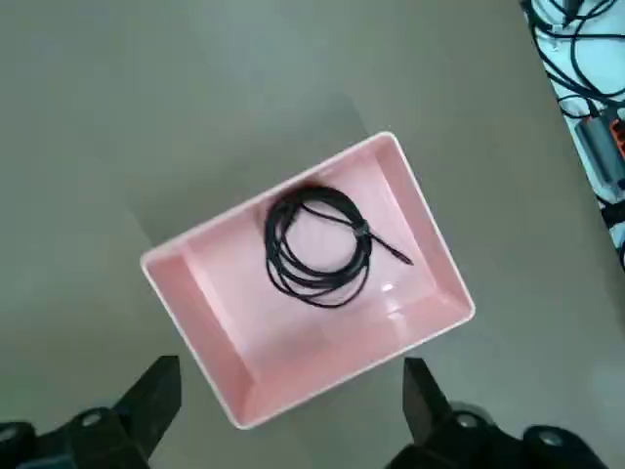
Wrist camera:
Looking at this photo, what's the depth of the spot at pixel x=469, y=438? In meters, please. About 0.088m
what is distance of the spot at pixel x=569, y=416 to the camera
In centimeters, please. About 57.0cm
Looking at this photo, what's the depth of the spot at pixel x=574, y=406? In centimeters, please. About 56.8cm
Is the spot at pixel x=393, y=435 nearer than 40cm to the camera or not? No
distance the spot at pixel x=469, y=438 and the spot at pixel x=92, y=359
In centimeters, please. About 59.7cm
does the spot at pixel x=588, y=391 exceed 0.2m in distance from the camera Yes
